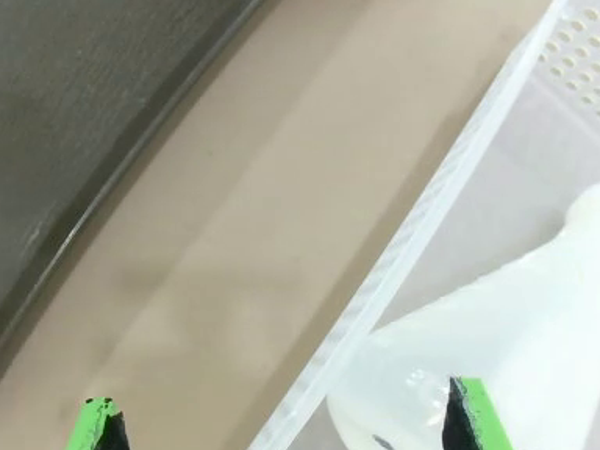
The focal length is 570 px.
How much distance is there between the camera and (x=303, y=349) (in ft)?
0.82

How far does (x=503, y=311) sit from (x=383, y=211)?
84mm

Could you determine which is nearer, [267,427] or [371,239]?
[267,427]

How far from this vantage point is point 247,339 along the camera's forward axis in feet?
0.81

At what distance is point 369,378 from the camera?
195 mm

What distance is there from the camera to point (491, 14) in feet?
0.98

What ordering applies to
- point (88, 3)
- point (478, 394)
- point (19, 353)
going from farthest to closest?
point (88, 3) → point (19, 353) → point (478, 394)

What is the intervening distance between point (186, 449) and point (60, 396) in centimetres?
6.2

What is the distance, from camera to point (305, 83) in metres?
0.27

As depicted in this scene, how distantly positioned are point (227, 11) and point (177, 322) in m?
0.15

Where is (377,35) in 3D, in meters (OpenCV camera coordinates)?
(0.040, -0.099, 0.282)

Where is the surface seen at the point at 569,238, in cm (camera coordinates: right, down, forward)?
(12.2, 0.4, 23.7)

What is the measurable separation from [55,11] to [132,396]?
18.9cm

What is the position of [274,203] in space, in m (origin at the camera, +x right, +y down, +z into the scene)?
(-0.012, -0.010, 0.259)

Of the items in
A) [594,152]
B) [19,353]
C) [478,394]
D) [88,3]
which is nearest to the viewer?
[478,394]

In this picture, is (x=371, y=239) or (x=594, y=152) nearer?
(x=371, y=239)

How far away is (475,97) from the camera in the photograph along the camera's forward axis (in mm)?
286

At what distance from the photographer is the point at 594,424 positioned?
271 mm

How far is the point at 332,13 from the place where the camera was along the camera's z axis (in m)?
0.28

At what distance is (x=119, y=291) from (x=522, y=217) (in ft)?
0.66

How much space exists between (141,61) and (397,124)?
0.417ft

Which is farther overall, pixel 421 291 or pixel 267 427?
pixel 421 291

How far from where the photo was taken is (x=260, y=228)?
0.840 ft
